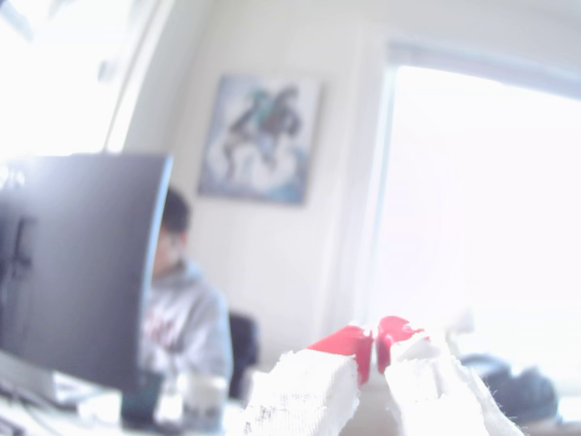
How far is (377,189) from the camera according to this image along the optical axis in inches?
50.42

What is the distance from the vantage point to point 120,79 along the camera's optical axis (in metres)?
1.198

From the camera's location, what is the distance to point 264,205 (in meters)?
1.302

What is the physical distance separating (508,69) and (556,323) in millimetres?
764

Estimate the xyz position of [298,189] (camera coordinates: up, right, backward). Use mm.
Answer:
(74, 20, -1301)

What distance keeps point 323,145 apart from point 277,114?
0.157m

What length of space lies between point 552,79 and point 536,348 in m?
0.818

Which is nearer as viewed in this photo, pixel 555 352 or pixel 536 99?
pixel 555 352

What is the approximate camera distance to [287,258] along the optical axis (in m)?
1.265

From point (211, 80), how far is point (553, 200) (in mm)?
1051

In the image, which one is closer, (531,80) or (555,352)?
(555,352)

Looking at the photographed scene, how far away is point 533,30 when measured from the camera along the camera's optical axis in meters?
1.334

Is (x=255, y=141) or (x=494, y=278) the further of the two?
(x=255, y=141)

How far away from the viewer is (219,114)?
137.1cm

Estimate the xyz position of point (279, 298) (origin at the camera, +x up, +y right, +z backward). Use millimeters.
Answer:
(-203, -30, -1246)

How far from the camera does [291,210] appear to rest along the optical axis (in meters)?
1.291

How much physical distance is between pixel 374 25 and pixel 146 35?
2.203 feet

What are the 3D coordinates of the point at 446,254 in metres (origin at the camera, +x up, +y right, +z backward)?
(-0.095, 0.405, -1.249)

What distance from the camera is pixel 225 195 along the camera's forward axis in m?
1.320

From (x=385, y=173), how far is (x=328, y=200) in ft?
0.571

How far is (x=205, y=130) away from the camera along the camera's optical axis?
4.481 ft
